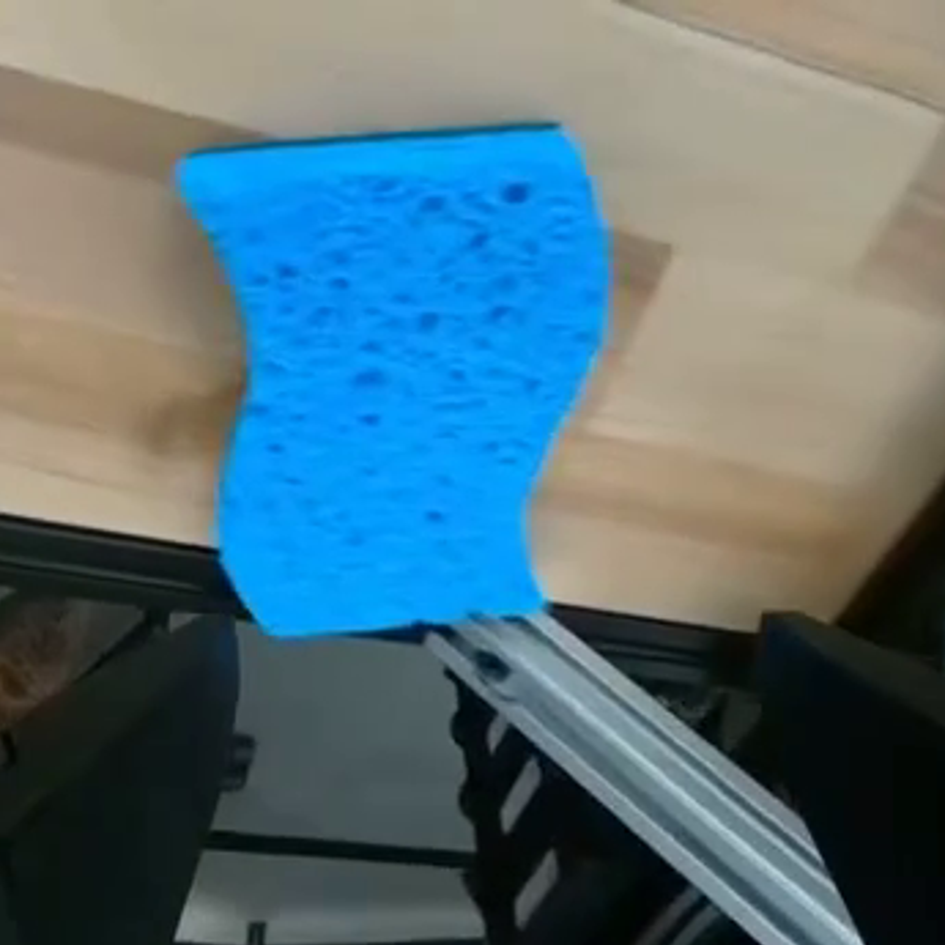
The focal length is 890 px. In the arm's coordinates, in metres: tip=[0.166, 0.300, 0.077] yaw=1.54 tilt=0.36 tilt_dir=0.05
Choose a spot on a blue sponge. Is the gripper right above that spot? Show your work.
Blue sponge: at (390, 371)
Where the gripper would land: (473, 338)
Gap right in the image ≈ -0.016 m
Gap up in the image ≈ -0.006 m
Image right, in the arm's axes = (cos(yaw), sin(yaw)) = (cos(1.54), sin(1.54)) = (0.031, 1.000)
Image up, in the arm's axes = (-sin(yaw), cos(yaw)) = (-1.000, 0.031)
Move = gap right · image right + gap up · image up = -0.016 · (0.031, 1.000) + (-0.006) · (-1.000, 0.031) = (0.006, -0.016) m
New position = tip + move = (0.166, 0.300) + (0.006, -0.016) = (0.172, 0.284) m
Distance to move = √(0.006² + (-0.016)²) = 0.017 m
Lined up (within 0.02 m)? 0.017 < 0.02, so yes
